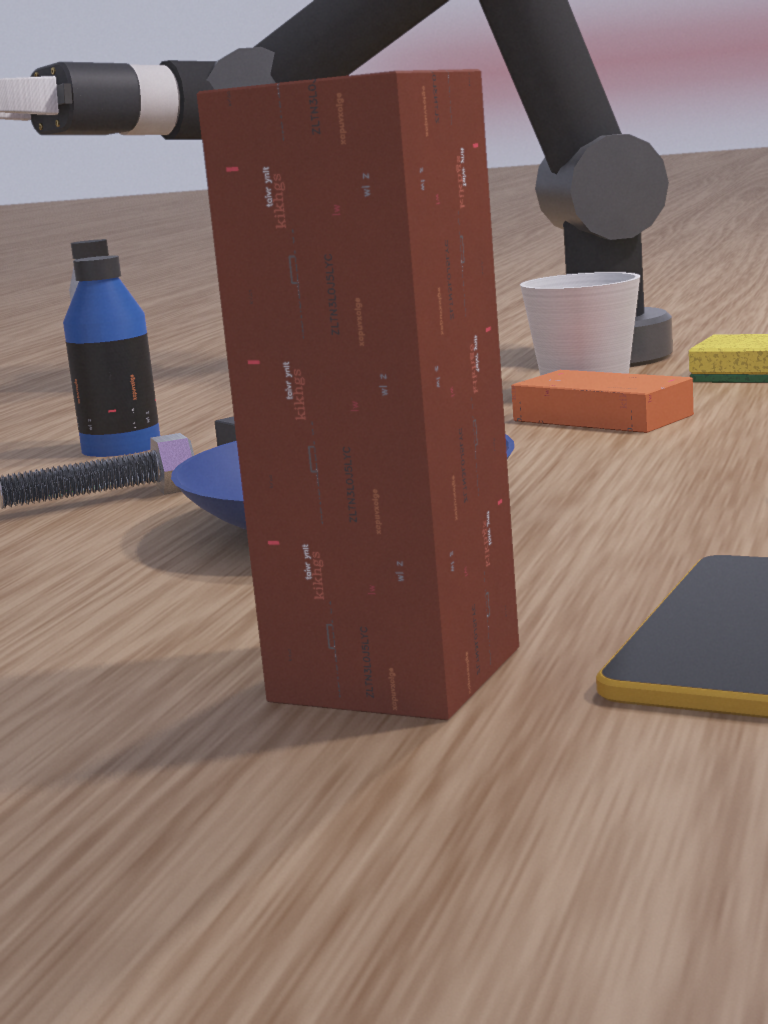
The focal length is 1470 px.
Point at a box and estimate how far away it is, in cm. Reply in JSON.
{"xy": [366, 384], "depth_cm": 47.8}
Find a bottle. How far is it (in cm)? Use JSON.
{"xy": [109, 362], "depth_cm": 95.8}
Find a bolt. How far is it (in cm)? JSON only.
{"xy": [100, 474], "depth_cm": 84.2}
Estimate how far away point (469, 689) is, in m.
0.516
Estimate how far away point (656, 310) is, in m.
1.167
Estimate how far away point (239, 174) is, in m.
0.477
